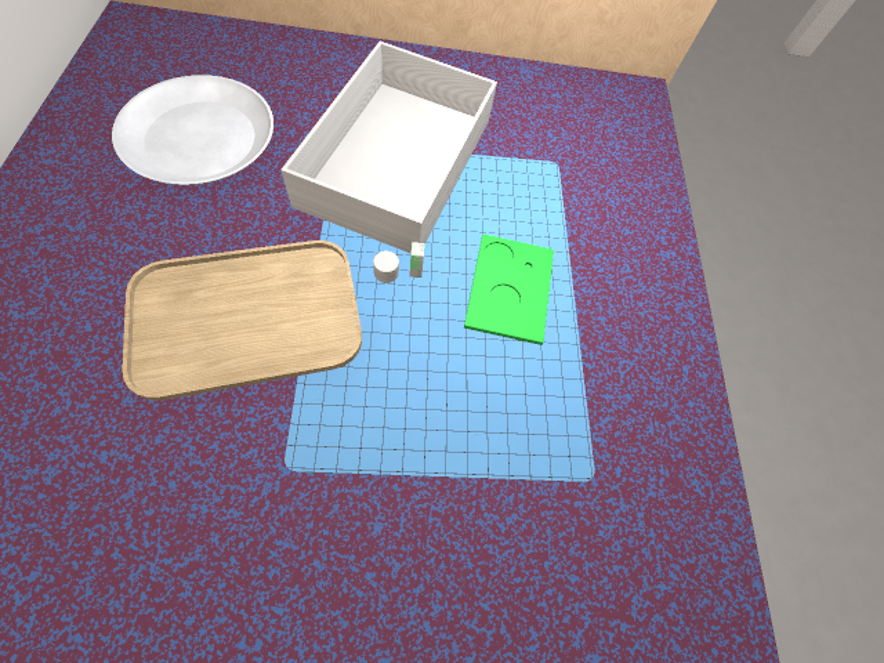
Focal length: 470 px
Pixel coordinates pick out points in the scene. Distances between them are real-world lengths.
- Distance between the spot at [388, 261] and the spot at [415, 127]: 28.7 cm
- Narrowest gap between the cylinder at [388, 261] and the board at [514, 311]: 10.4 cm
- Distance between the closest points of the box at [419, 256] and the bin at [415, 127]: 1.4 cm
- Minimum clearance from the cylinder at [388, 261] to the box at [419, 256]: 1.5 cm
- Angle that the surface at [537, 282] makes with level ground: 0°
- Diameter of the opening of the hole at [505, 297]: 4.4 cm
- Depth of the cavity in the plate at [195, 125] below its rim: 2.2 cm
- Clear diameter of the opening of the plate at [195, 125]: 21.8 cm
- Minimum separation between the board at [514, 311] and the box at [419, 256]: 7.1 cm
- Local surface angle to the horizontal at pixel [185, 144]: 0°
